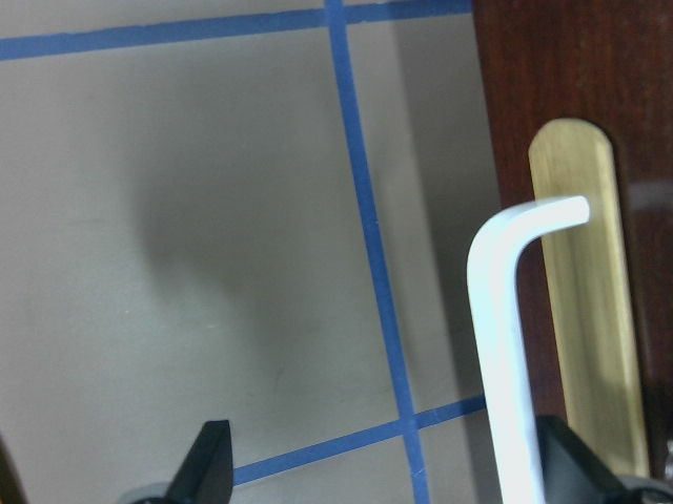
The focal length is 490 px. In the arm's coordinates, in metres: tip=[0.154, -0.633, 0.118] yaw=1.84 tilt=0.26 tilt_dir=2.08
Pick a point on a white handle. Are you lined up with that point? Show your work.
White handle: pixel (501, 240)
Spot straight below the gripper: (309, 344)
Error right in the picture ≈ 0.028 m
Error up in the picture ≈ 0.062 m
Picture right, in the arm's axes = (cos(yaw), sin(yaw)) = (cos(1.84), sin(1.84)) = (-0.266, 0.964)
Picture up, in the arm's axes = (-sin(yaw), cos(yaw)) = (-0.964, -0.266)
Move = error right × picture right + error up × picture up = 0.028 × (-0.266, 0.964) + 0.062 × (-0.964, -0.266) = (-0.067, 0.010) m
Target = tip + move = (0.154, -0.633) + (-0.067, 0.010) = (0.087, -0.623) m
Distance to move = √((-0.067)² + 0.010²) = 0.068 m
Lined up (within 0.02 m)? 0.068 ≥ 0.02, so no
